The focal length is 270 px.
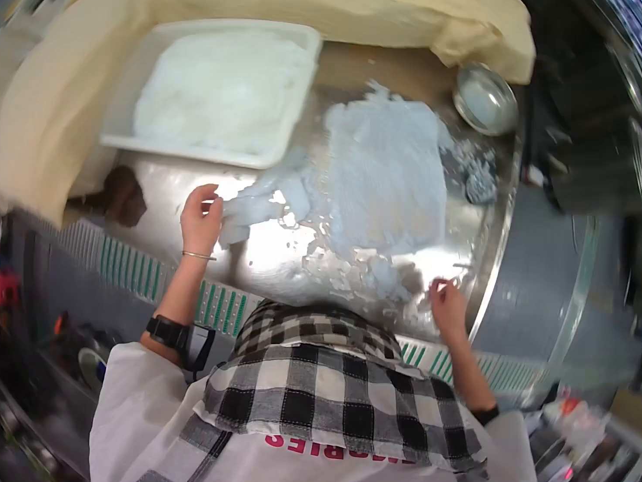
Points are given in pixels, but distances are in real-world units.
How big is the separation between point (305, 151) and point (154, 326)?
1.309 feet

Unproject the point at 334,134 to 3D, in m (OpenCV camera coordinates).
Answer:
(0.027, -0.205, 0.489)

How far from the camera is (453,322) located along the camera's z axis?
1.221 feet

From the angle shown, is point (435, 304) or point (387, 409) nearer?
point (387, 409)

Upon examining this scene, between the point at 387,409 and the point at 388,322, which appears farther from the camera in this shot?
the point at 388,322

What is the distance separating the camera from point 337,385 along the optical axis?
197 millimetres

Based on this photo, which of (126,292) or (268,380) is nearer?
(268,380)

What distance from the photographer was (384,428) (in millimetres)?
163

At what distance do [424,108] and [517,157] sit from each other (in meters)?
0.24

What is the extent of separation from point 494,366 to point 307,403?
172.5cm

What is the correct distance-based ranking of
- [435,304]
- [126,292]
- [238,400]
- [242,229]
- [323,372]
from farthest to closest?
[126,292] → [242,229] → [435,304] → [323,372] → [238,400]

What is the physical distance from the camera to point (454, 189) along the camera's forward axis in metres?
0.51

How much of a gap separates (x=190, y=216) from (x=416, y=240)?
40.7cm

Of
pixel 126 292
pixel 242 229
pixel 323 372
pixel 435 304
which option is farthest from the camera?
pixel 126 292

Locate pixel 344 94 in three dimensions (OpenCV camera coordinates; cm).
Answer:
(5.1, -31.6, 51.7)

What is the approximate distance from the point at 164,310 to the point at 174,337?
4.0 centimetres

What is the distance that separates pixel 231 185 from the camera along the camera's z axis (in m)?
0.47

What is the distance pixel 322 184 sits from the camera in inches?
19.67

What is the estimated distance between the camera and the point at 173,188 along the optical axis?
47.6cm

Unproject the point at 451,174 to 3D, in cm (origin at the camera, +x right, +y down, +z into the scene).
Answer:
(27.6, -14.0, 50.8)

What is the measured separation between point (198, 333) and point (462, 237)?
52.3 centimetres

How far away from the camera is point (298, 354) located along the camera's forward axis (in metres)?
0.22

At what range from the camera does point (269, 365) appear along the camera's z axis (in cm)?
20.6
